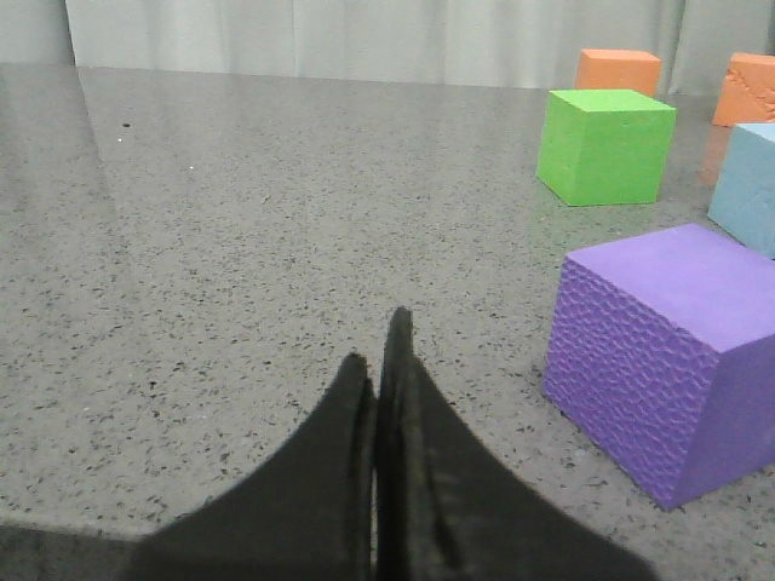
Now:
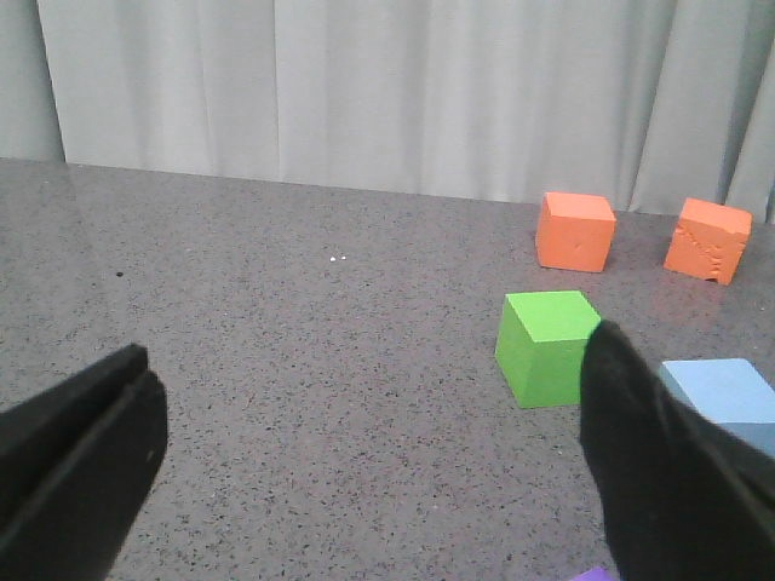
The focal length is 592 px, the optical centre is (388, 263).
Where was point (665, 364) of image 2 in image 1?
[740, 125]
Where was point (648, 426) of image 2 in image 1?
on the gripper
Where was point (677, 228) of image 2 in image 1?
[727, 74]
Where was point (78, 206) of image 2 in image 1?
[86, 90]
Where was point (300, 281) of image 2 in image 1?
[320, 133]
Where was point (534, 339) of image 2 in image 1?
[587, 110]
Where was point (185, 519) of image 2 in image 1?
[196, 272]
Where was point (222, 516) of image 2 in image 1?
[237, 271]
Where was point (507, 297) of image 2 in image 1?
[552, 92]
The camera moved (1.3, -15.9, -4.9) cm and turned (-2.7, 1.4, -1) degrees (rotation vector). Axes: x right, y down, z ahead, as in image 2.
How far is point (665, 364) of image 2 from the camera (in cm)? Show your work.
In image 1: (740, 125)
Lens distortion: small
With the camera's turn undone = (740, 125) rotated by (2.7, -1.4, 1) degrees = (727, 103)
Shift in y = 103 - 364 = -261 px
Pixels from centre = 103 - 263 = -160 px
Depth = (focal length × move down - pixels from centre × move ahead) / shift = (592 × (-15.9) - (-160) × (-4.9)) / (-261) = (-9412.8 - 784) / (-261) = -10196.8 / (-261) = 39.1 cm
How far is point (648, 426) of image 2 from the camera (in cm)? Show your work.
In image 1: it moves with the camera, so can't triangulate
Estimated depth ≈ 8.3 cm
